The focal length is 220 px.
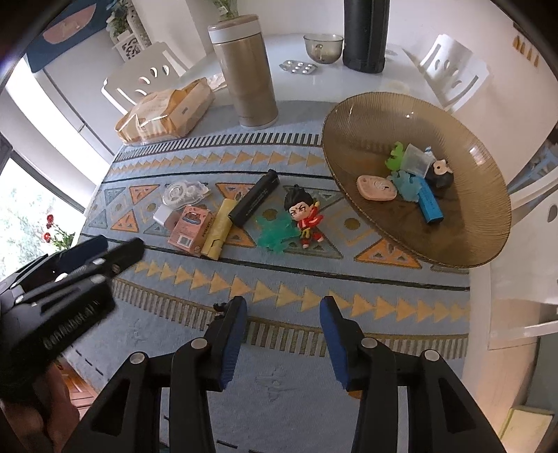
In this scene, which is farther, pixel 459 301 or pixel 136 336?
pixel 136 336

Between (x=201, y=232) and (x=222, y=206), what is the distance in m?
0.04

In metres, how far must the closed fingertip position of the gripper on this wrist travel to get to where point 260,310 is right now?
0.10

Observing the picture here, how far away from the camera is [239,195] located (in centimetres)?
27.8

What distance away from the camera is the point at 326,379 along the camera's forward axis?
0.621 feet

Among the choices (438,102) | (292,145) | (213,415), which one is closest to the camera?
(213,415)

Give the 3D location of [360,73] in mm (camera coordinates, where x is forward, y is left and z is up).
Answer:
(377, -195, 432)

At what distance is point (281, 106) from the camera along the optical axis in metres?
0.34

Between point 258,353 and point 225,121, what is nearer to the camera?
point 258,353

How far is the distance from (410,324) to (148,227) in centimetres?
37.5

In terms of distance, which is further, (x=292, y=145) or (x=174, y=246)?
(x=292, y=145)

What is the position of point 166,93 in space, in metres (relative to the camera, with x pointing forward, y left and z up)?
(0.284, 0.215, 0.288)

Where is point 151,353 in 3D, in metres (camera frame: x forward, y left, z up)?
(0.218, 0.169, -0.137)

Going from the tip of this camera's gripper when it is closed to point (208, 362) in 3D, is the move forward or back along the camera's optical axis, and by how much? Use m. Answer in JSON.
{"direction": "back", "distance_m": 0.057}

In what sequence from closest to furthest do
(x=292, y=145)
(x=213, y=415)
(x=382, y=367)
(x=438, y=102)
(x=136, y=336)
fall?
(x=382, y=367) < (x=213, y=415) < (x=136, y=336) < (x=292, y=145) < (x=438, y=102)

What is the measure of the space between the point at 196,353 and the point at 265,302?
0.513 ft

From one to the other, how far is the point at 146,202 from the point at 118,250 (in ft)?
0.75

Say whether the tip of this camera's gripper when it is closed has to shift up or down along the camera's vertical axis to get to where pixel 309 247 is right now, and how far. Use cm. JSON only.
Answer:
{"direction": "up", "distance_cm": 3.6}

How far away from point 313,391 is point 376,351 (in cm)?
15.8

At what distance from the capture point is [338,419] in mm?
170

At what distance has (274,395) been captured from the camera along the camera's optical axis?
7.45 inches

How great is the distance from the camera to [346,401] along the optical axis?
177 millimetres

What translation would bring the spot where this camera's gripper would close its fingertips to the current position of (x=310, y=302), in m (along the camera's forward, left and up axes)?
(0.091, -0.029, -0.022)

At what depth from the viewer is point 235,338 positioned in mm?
94

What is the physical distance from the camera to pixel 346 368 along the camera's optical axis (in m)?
0.07

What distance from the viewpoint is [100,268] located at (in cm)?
9.3

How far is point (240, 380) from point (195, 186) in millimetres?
256
